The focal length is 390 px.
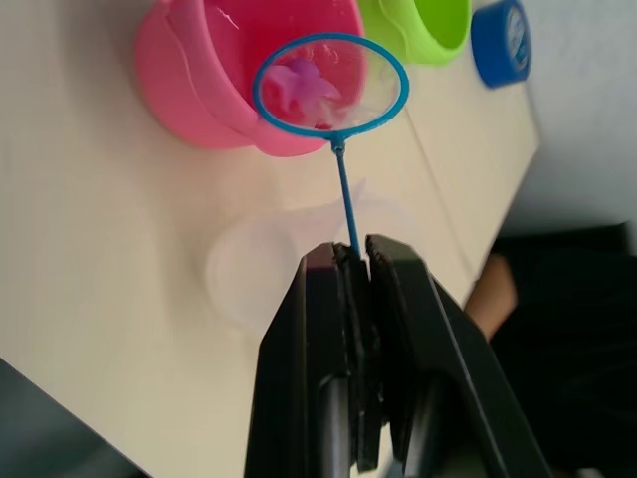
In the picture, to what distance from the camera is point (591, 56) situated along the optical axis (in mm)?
611

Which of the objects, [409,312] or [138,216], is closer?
[409,312]

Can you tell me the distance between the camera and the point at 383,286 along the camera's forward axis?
6.9cm

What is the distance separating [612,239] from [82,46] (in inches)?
38.07

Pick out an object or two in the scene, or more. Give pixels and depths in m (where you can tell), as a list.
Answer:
- net (330,84)
- pink fish (300,89): 0.193 m

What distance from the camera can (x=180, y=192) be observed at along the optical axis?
23.9 cm

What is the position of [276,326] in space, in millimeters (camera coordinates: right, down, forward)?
(-7, 15, 66)

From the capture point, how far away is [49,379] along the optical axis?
0.615ft

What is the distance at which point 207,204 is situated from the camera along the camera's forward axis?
0.824 feet

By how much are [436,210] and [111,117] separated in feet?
1.192

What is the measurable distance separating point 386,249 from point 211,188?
0.196 metres

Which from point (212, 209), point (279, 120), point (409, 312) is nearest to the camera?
point (409, 312)

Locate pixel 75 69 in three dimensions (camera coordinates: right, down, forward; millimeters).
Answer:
(-127, -87, 202)

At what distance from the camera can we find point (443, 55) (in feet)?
1.084

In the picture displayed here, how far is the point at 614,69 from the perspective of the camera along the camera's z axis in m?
0.608

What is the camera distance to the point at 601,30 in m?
0.580

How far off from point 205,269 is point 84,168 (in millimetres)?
88

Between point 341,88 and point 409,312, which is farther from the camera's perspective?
point 341,88
